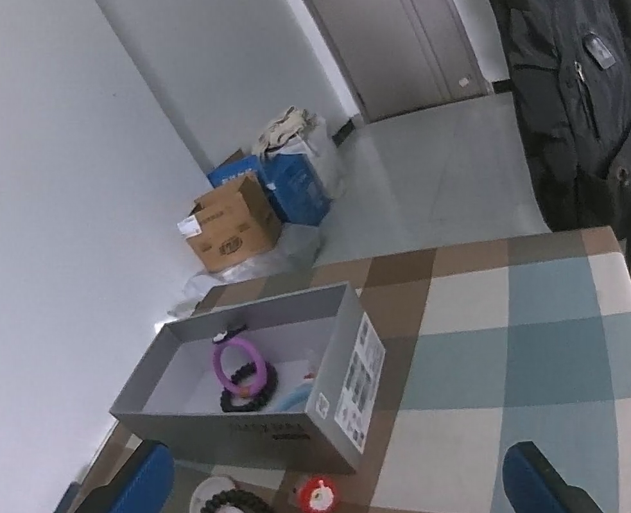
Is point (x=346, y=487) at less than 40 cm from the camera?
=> Yes.
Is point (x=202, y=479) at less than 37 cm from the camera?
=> Yes.
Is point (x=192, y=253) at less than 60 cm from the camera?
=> No.
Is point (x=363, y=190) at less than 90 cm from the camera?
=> No.
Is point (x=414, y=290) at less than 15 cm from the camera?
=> No.
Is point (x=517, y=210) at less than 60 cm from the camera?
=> No.
